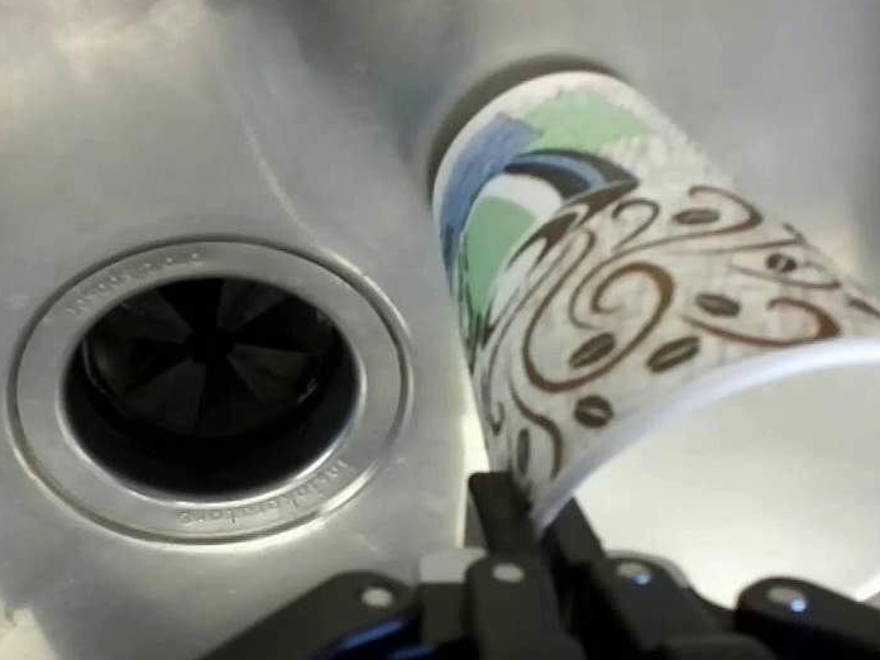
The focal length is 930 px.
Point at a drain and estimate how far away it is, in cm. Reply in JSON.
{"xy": [211, 378], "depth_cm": 30.8}
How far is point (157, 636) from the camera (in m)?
0.350
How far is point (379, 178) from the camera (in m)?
0.235
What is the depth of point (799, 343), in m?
0.124
